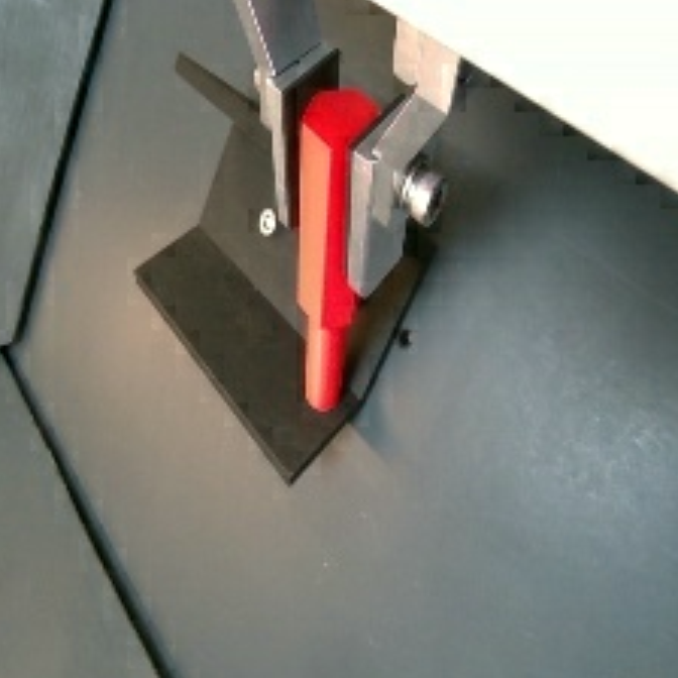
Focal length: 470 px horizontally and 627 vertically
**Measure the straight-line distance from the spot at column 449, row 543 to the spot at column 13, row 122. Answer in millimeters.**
344 millimeters

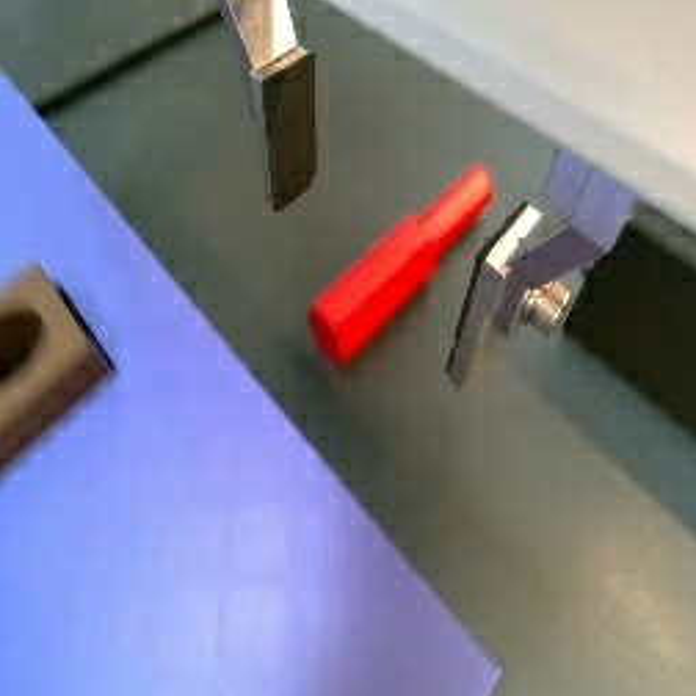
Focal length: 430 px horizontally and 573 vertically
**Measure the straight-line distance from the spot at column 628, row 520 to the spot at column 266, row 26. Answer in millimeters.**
170 millimeters

